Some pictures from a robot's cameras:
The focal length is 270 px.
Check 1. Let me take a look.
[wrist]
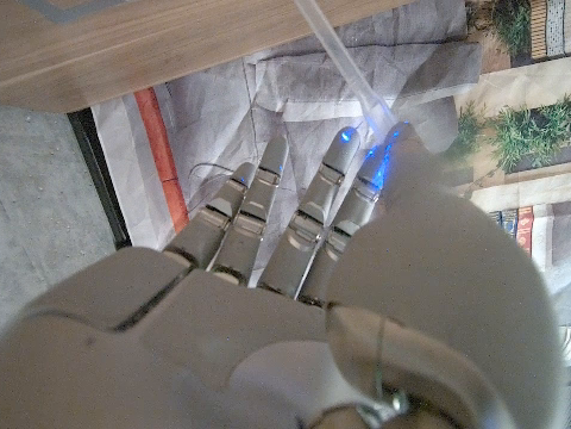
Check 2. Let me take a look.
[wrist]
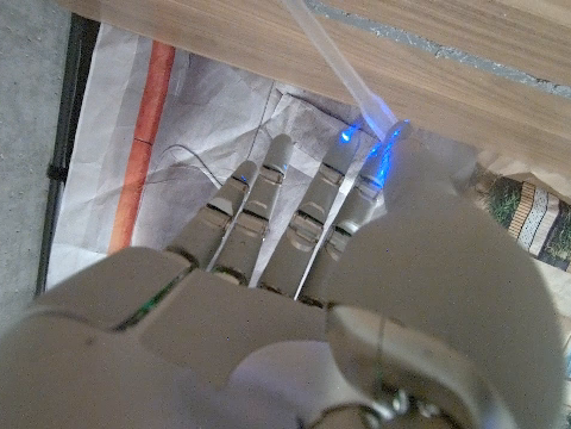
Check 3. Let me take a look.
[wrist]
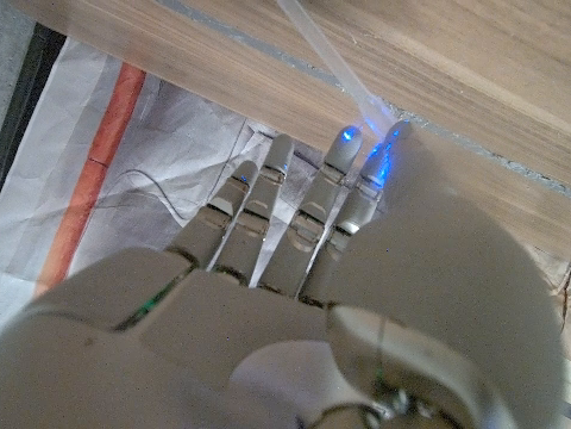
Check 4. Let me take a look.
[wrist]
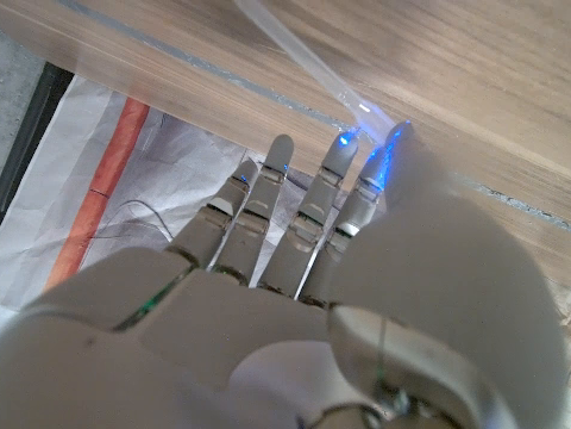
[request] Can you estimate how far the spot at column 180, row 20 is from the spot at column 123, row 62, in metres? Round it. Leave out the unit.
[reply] 0.18
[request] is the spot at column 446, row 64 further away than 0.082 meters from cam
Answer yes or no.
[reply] yes
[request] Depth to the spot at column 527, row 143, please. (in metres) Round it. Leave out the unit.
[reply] 0.17
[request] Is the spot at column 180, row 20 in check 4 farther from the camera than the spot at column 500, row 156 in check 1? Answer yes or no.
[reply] no
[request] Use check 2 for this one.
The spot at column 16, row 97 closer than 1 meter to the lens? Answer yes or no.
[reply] yes
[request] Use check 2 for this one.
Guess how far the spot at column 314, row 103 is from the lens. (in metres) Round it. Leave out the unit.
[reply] 0.51
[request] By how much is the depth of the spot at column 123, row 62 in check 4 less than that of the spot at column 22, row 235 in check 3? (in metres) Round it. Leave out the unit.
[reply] 0.14
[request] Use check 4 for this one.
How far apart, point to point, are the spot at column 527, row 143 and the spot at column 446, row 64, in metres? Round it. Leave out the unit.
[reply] 0.09
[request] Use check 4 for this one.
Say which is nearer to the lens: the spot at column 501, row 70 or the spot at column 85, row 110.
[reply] spot at column 501, row 70
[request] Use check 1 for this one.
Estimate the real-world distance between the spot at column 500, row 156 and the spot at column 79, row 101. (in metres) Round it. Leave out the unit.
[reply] 0.82
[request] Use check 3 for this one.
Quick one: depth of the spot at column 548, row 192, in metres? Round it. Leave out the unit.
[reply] 0.29
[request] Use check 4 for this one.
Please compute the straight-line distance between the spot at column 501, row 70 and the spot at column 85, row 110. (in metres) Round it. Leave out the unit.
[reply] 0.59
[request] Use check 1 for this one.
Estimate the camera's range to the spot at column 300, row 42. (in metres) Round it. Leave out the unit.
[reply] 0.52
